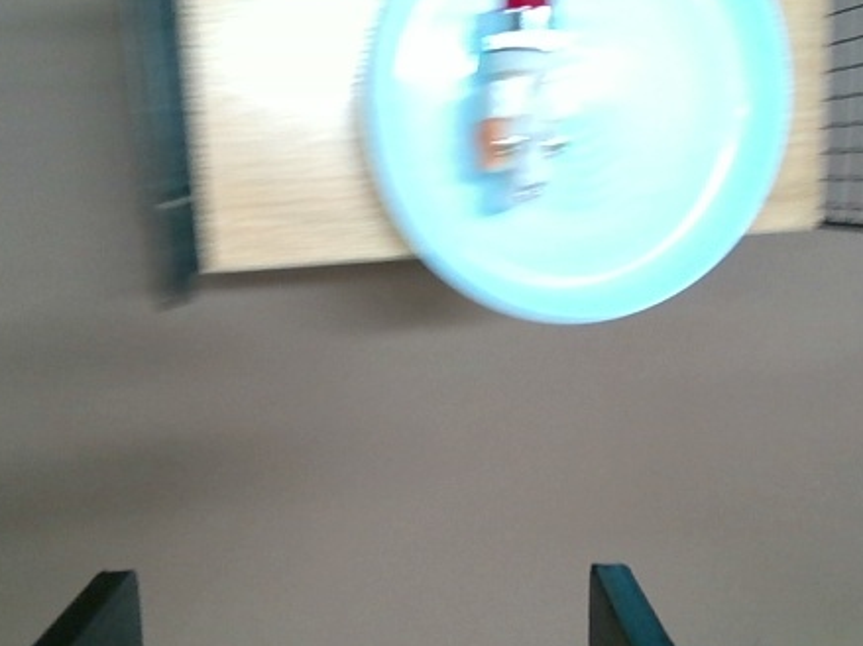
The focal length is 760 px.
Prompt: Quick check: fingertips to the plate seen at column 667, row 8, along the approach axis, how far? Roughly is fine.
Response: about 0.18 metres

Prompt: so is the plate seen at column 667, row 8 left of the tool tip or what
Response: no

